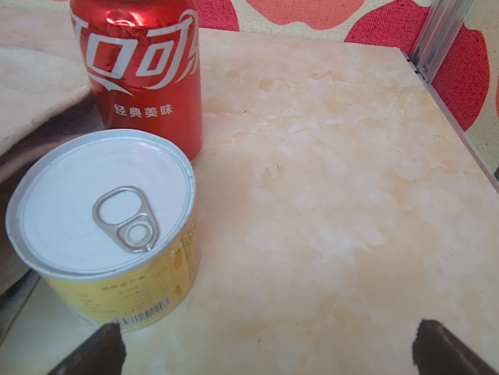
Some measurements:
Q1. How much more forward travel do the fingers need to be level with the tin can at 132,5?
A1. 10cm

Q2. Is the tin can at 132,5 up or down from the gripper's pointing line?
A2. up

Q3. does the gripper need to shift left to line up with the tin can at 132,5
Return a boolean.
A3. true

